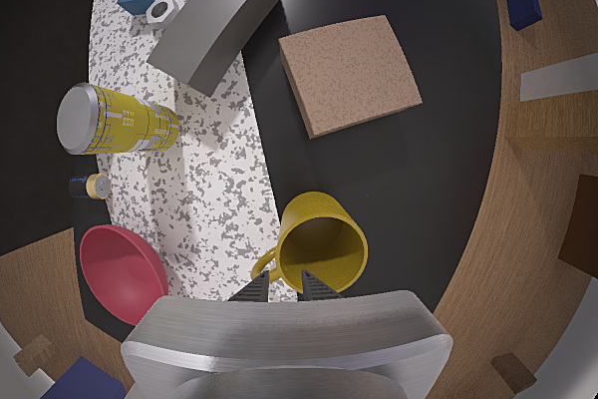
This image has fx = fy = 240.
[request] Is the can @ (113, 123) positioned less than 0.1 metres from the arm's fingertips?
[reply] no
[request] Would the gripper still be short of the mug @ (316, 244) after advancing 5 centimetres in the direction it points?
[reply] yes
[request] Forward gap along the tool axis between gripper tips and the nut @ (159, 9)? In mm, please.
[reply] 130 millimetres
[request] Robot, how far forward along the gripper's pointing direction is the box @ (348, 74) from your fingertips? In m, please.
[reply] 0.072 metres
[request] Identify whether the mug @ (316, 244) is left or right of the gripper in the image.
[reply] right
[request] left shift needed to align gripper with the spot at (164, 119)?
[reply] yes
